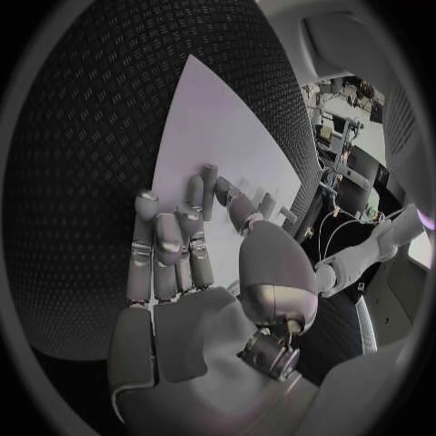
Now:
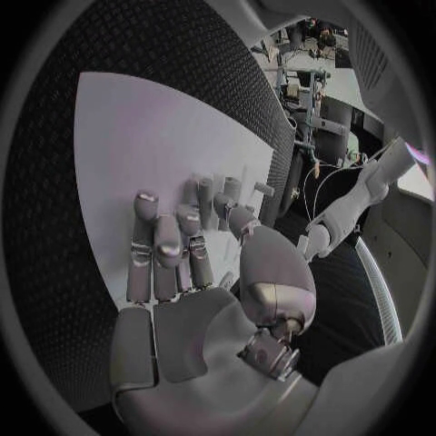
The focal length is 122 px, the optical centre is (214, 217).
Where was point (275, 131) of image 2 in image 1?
[305, 165]
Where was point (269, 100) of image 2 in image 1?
[306, 133]
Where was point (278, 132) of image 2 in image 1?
[307, 167]
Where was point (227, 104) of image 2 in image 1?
[272, 124]
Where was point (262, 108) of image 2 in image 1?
[299, 139]
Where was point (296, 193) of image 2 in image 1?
[310, 233]
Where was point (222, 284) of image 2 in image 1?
[226, 292]
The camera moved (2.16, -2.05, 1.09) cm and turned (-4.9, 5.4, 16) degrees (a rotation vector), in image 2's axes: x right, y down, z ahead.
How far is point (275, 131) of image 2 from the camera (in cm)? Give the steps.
Same point in image 1: (305, 165)
Lens distortion: too large to triangulate
Estimated depth ≈ 28.9 cm
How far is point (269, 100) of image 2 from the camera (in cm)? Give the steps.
Same point in image 1: (306, 133)
Lens distortion: too large to triangulate
Estimated depth ≈ 21.6 cm
